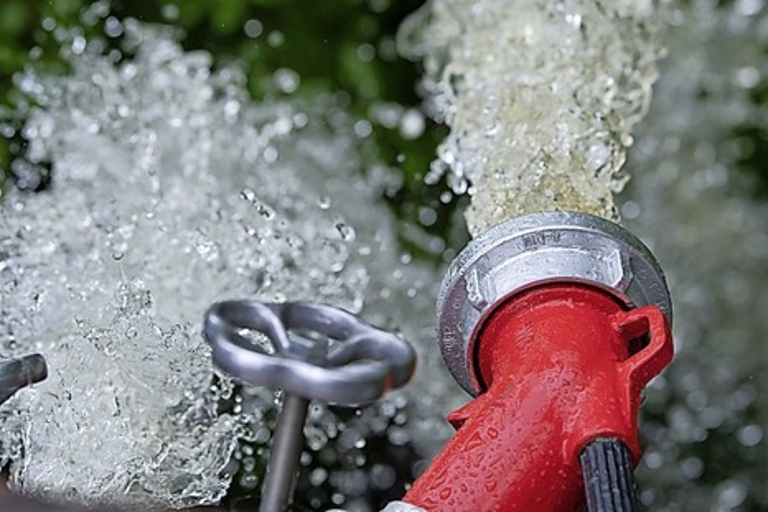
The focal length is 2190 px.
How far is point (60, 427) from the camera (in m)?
1.45
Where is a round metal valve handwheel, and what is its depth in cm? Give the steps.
Pixel: (309, 351)
Edge pixels: (203, 330), (412, 371)
Size in the image = sqrt((412 - 203)^2 + (371 - 330)^2) = 213 px
True size: about 11.3 cm
Distance = focal length * true size / size in the image = 2190 * 11.3 / 213 = 116.2 cm
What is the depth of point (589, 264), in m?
1.44
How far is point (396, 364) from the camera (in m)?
1.15
